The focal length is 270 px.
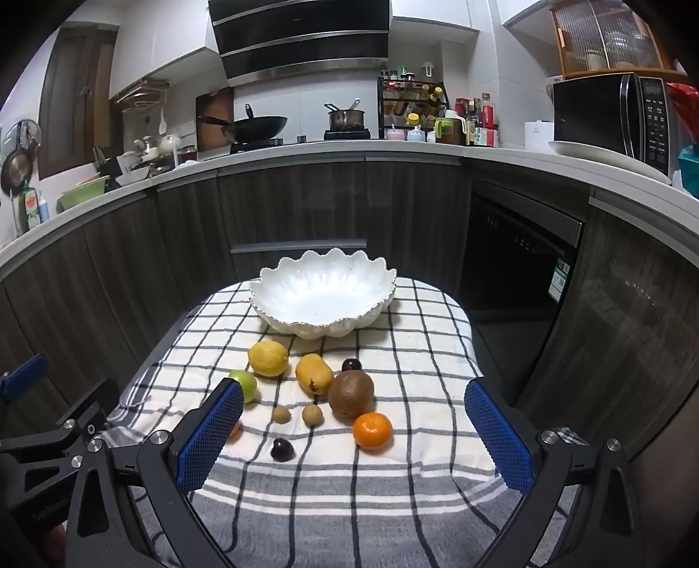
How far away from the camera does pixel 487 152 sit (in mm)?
643

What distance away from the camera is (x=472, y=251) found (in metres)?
0.92

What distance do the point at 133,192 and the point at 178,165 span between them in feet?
1.80

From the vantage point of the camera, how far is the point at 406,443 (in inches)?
11.25

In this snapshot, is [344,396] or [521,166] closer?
[344,396]

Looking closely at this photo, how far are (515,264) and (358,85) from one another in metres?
1.25

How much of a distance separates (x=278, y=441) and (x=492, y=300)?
0.76 m

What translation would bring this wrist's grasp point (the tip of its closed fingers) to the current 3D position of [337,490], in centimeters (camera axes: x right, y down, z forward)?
(-1.8, 16.5, 10.6)

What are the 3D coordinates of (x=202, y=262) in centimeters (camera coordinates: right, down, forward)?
(-70.4, -18.0, 110.2)

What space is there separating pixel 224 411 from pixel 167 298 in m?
1.34

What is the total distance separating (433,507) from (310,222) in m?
0.98

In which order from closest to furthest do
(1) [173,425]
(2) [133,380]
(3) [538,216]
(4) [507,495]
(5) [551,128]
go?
(4) [507,495]
(1) [173,425]
(3) [538,216]
(5) [551,128]
(2) [133,380]

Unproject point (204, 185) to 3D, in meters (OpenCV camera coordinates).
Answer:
(-0.617, -0.477, 0.914)

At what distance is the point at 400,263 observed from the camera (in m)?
1.08

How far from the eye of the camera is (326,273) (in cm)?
62.1

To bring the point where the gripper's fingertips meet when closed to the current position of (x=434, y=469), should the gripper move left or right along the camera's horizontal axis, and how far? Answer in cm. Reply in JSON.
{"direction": "right", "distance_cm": 8.9}

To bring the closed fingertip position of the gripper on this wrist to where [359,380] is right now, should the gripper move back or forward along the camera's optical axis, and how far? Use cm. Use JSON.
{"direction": "forward", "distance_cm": 19.2}

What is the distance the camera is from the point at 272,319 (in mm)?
410

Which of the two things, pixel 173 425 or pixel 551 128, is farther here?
pixel 551 128

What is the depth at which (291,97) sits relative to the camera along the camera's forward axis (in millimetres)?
1156

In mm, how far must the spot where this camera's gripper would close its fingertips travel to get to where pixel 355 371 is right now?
214

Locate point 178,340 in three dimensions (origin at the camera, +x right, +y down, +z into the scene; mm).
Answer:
(-351, 79, 456)

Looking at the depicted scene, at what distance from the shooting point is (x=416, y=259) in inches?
42.32

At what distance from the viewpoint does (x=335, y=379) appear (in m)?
0.33

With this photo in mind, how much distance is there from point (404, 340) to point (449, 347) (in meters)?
0.08

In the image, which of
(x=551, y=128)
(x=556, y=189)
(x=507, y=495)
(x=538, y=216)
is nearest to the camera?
(x=507, y=495)

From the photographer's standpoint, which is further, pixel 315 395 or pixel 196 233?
pixel 196 233
